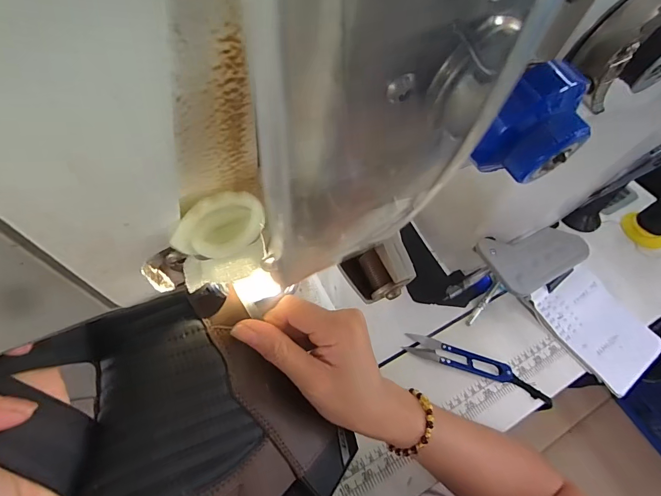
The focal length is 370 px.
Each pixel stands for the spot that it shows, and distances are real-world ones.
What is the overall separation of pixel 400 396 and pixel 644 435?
1.608 metres

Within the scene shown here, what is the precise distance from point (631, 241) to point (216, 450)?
645 millimetres

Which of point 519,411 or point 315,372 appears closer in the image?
point 315,372

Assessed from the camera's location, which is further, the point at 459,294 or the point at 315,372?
the point at 459,294

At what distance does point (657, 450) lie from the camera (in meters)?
1.308

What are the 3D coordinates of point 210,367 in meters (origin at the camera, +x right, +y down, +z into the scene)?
(-0.070, 0.070, 0.221)

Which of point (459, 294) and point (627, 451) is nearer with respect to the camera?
point (459, 294)

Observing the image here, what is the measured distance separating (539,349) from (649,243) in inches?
10.98

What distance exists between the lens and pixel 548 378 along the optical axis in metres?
0.419

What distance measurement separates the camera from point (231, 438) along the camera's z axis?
0.214 meters

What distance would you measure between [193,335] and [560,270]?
0.360 meters

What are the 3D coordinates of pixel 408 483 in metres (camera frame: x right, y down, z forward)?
(0.075, 0.225, 0.355)

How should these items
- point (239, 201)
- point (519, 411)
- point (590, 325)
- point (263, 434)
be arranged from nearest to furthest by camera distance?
point (239, 201), point (263, 434), point (519, 411), point (590, 325)

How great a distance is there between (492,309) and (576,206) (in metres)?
0.158

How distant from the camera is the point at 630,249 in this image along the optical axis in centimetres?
55.5

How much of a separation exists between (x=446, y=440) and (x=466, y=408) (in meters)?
0.125

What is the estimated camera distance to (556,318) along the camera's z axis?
452 mm

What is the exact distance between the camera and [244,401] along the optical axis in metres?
0.226

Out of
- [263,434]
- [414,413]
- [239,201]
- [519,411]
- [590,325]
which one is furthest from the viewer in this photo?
[590,325]

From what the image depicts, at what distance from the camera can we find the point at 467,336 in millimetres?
438

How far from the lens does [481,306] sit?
0.453 meters

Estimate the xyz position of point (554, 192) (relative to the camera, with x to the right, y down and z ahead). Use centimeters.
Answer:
(27.5, -6.7, 45.1)

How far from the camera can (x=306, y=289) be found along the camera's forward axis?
42.7cm
